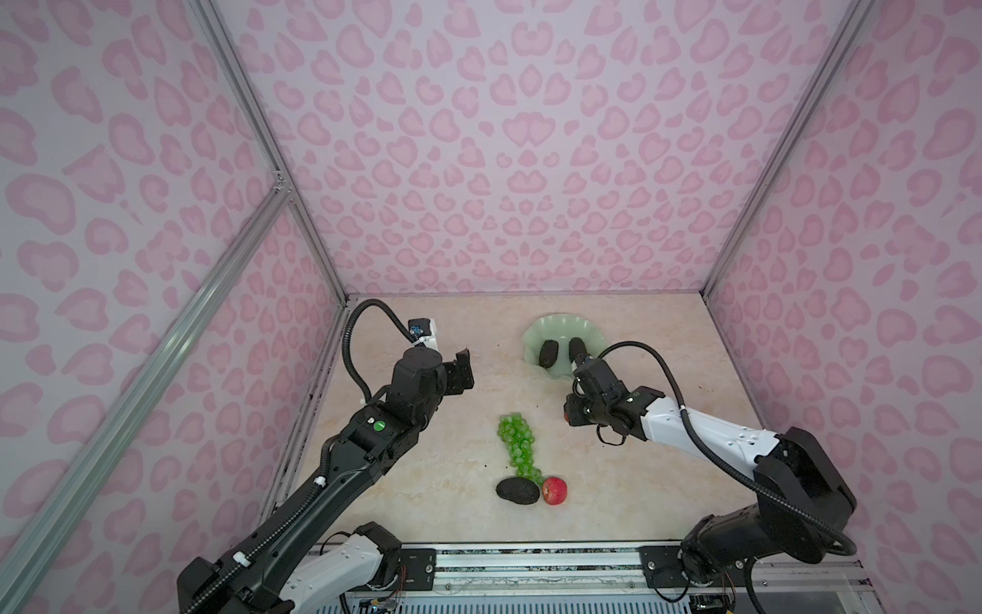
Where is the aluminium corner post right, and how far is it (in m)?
(781, 152), 0.891 m
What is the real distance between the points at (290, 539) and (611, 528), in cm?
62.9
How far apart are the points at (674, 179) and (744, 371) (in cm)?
57.5
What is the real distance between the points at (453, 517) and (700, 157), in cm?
101.5
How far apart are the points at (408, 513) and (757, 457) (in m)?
0.673
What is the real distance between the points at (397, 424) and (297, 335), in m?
0.667
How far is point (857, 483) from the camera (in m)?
0.759
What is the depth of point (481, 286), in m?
1.250
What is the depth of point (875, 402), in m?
0.727
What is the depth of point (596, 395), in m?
0.699
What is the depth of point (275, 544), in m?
0.415
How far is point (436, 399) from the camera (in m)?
0.612
